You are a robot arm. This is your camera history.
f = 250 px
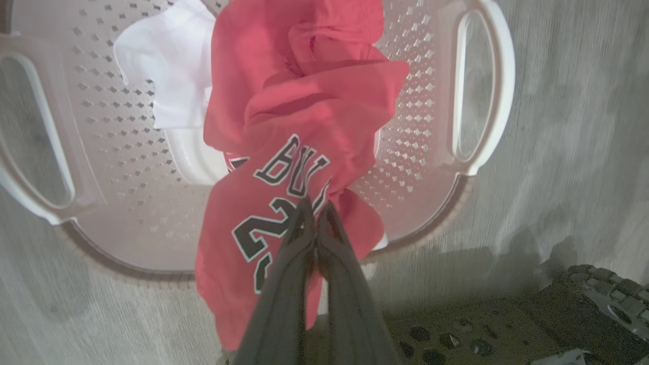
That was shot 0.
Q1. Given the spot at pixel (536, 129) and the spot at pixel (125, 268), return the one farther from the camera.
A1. spot at pixel (536, 129)

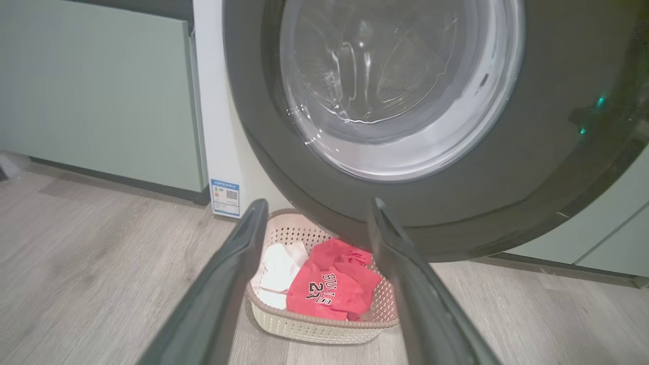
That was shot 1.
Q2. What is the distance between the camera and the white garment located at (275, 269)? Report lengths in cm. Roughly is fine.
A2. 57

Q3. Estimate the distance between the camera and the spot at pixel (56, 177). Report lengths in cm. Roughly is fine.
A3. 71

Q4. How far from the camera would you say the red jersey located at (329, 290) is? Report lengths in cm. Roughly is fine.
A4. 44

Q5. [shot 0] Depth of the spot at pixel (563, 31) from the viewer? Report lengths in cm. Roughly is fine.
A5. 33

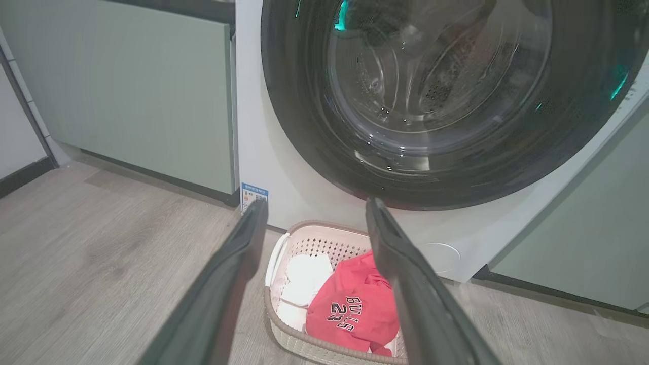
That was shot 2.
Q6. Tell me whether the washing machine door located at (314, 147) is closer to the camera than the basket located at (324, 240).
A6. Yes

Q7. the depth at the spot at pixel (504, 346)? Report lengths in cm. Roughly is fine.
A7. 56

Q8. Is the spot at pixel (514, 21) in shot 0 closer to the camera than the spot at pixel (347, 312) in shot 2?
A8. Yes

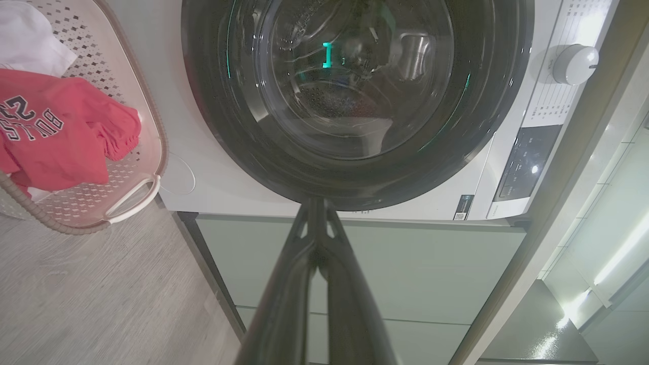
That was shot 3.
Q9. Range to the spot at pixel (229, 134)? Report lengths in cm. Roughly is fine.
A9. 43

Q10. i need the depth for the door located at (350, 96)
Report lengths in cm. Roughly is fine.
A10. 45

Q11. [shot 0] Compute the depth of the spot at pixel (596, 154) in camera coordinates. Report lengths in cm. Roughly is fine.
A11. 36

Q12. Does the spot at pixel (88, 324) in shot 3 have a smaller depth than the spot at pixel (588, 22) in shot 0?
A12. No

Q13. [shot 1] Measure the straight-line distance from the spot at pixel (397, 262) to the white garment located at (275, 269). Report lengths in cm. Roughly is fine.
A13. 54

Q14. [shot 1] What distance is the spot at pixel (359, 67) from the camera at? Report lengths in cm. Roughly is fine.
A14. 45

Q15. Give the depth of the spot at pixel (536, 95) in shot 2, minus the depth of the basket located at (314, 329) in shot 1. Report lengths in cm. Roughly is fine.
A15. -9

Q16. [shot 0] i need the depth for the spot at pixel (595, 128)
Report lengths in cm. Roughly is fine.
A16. 35

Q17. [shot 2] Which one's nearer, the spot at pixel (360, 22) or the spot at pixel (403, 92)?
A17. spot at pixel (360, 22)

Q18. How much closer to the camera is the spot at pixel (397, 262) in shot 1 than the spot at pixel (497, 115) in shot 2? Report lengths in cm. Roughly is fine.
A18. 32

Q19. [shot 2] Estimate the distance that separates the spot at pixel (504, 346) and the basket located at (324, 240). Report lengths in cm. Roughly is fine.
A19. 49

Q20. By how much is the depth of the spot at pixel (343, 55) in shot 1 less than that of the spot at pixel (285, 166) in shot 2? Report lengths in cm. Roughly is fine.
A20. 9

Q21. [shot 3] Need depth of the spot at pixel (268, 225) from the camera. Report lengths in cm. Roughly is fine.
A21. 63

